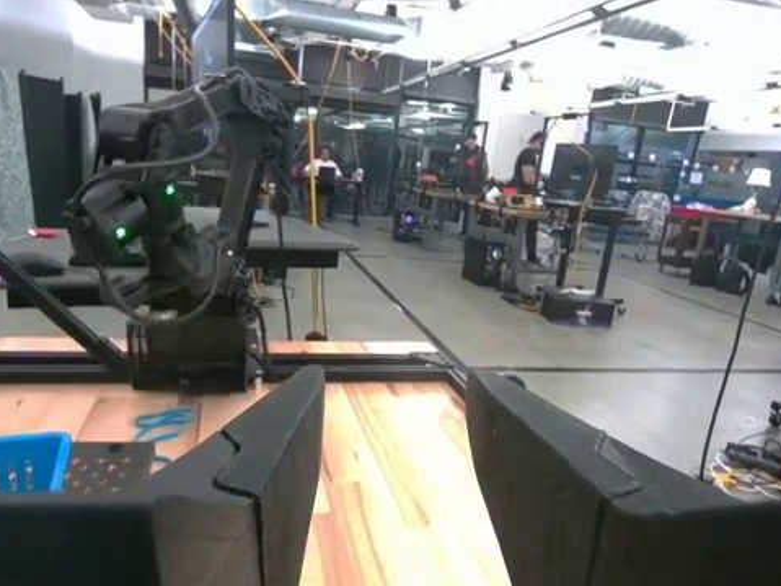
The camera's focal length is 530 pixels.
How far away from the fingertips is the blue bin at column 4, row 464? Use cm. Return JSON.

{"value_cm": 25.0}

